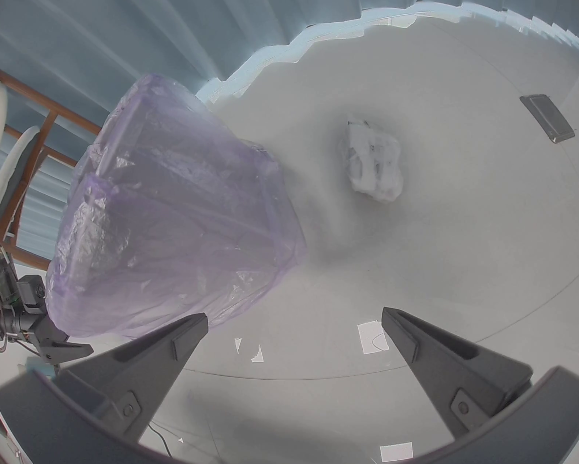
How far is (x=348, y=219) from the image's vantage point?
25.9 centimetres

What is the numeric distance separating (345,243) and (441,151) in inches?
8.16

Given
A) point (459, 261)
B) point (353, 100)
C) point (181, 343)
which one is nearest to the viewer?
point (181, 343)

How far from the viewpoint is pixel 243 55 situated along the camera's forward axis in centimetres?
44.1

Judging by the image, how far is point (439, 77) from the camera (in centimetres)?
23.7

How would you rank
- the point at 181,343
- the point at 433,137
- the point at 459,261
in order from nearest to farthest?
1. the point at 181,343
2. the point at 459,261
3. the point at 433,137

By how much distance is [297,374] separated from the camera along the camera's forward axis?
0.234m

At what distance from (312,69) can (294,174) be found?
0.311m

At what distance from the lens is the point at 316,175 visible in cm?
29.6

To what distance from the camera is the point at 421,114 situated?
0.794 feet

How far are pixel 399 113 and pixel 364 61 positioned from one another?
0.195 metres

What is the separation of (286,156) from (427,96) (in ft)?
0.953

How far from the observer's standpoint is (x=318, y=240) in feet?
0.885

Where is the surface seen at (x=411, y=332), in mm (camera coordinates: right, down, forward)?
(53, 44, 68)

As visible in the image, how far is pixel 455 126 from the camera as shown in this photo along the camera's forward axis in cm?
21.4

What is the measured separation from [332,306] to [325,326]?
0.028 meters

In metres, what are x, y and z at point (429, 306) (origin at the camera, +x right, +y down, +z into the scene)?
(0.171, 0.094, 0.190)

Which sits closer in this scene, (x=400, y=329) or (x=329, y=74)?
(x=400, y=329)

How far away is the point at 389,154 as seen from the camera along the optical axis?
21.6 centimetres

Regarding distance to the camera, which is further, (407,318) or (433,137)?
(433,137)

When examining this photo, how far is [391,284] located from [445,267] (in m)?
0.075

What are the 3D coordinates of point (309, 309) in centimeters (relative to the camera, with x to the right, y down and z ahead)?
(2.7, 10.7, 25.2)

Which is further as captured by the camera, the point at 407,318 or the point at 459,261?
the point at 459,261
